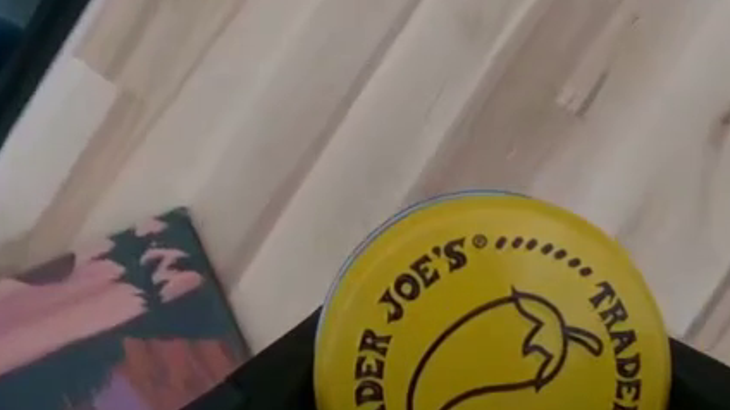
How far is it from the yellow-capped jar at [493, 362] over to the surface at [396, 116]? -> 24.0 cm.
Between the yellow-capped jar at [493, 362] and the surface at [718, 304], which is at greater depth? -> The surface at [718, 304].
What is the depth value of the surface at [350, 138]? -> 30.2 cm.
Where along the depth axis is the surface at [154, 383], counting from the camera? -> 30.7 cm.
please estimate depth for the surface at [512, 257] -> 7.1 cm.
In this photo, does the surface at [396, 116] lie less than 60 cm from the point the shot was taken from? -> Yes.
